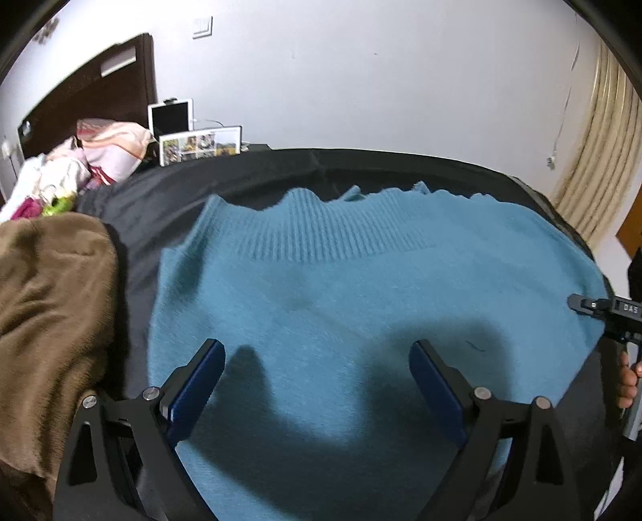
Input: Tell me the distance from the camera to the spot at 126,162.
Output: 0.636 m.
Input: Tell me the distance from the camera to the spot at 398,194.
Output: 0.239 m.
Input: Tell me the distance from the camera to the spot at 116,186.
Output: 0.292 m.
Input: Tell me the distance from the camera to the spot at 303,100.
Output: 0.727 m.
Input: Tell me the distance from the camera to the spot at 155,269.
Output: 0.192 m.
